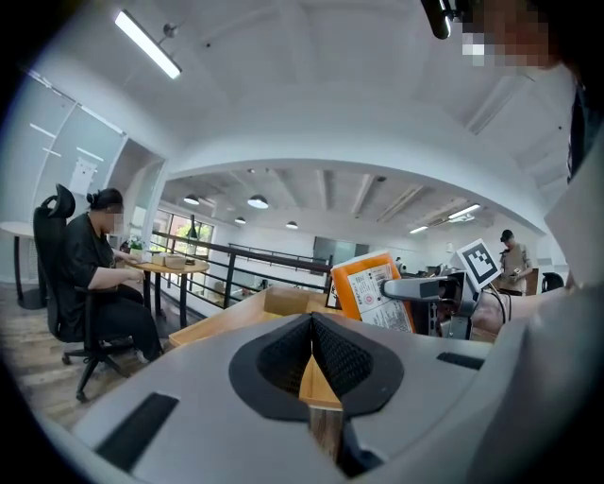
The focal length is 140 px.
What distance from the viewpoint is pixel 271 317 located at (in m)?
0.62

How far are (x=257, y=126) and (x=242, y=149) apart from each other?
0.50 meters

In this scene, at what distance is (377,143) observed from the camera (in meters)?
1.45

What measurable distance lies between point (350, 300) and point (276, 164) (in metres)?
1.97

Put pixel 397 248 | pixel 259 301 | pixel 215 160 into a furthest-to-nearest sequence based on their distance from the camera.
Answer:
pixel 397 248, pixel 215 160, pixel 259 301

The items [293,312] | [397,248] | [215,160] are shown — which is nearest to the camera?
[293,312]

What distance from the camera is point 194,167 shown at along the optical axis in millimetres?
1912

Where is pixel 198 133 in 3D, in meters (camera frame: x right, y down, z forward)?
(-2.260, -2.247, 2.104)

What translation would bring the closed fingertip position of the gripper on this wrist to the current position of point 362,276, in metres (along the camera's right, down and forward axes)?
(0.070, -0.005, 0.082)

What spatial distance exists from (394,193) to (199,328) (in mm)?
5645

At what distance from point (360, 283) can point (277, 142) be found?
2.09 m

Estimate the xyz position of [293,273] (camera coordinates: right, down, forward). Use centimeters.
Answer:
(-70.2, 160.8, 714.4)

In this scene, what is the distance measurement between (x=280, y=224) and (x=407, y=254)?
252.03 inches

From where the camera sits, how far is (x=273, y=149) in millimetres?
1661

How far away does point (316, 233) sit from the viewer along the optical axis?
6988mm

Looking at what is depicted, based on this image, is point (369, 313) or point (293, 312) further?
point (293, 312)

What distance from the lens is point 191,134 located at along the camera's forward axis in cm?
216.5

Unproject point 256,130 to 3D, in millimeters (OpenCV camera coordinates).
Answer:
(-786, -1696, 1788)

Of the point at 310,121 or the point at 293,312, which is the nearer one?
the point at 293,312

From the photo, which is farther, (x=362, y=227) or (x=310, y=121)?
(x=362, y=227)

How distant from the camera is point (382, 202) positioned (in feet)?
17.47

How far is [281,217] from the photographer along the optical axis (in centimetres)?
723.9

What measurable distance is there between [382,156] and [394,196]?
154.85 inches

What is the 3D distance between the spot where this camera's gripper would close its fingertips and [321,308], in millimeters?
831

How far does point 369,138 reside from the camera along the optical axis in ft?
4.84

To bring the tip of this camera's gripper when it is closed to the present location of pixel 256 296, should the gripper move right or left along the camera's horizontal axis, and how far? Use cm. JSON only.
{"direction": "left", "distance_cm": 33.6}

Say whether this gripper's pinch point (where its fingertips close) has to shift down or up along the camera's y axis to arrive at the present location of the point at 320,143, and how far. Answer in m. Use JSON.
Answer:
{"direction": "up", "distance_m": 1.281}
